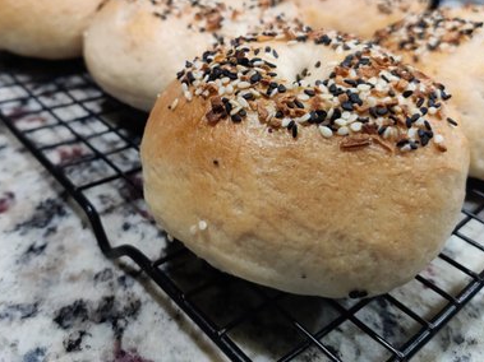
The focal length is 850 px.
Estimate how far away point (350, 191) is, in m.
0.24
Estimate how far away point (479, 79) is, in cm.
31.6
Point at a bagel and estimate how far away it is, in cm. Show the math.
Position in the image: (307, 163)
Opposite edges: (143, 135), (462, 191)
Apparent span = sqrt((462 - 143)**2 + (191 - 135)**2) = 324 px
Physical span ~ 9.7 cm
Distance from the camera = focal length * physical span / apparent span = 850 * 9.7 / 324 = 25.4 cm
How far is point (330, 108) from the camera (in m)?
0.26
